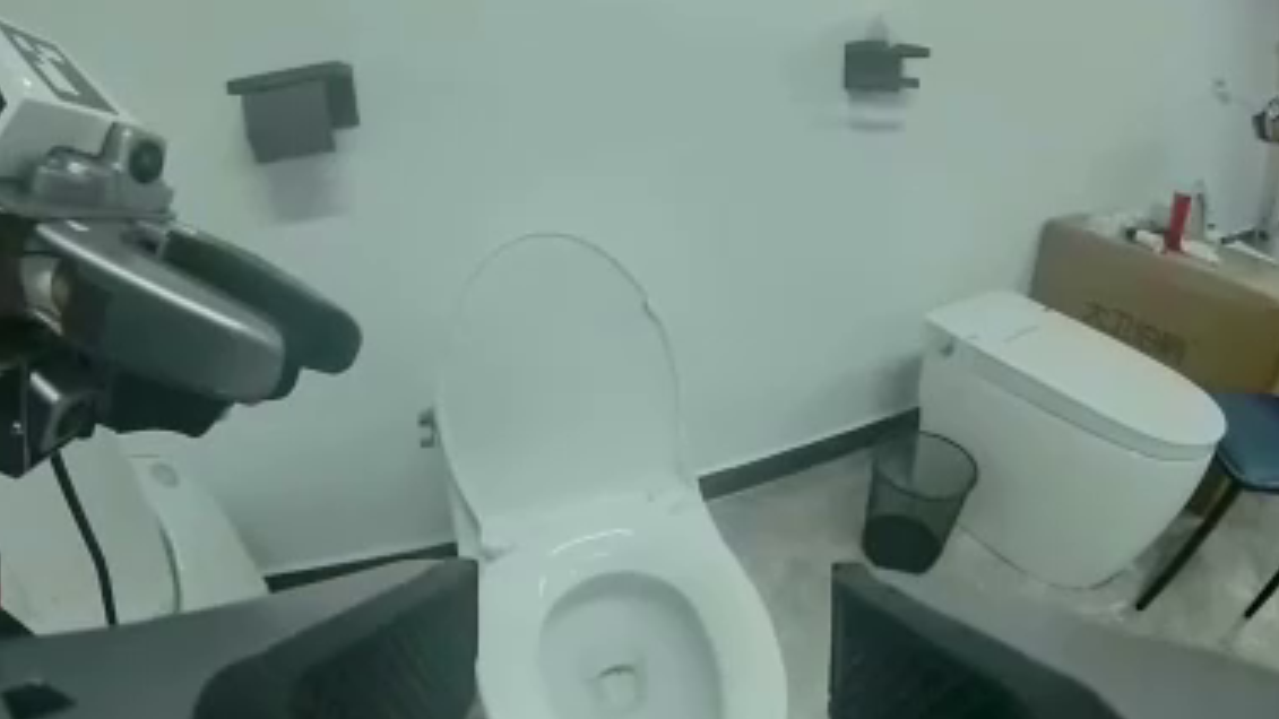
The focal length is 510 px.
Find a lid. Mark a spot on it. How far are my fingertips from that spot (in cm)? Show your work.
Where the fingertips would meet: at (621, 555), depth: about 10.7 cm
Lid: at (561, 374), depth: about 71.6 cm
Ahead = object depth - fingertip depth = 71.6 - 10.7 = 60.9 cm
Right of the fingertips: about -12.2 cm
Down from the fingertips: about 3.4 cm
Distance = sqrt(ahead^2 + right^2 + down^2) = sqrt(60.9^2 + (-12.2)^2 + 3.4^2) = 62.2 cm
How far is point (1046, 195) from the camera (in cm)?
138.7
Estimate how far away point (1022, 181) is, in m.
1.33
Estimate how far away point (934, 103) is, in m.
1.12
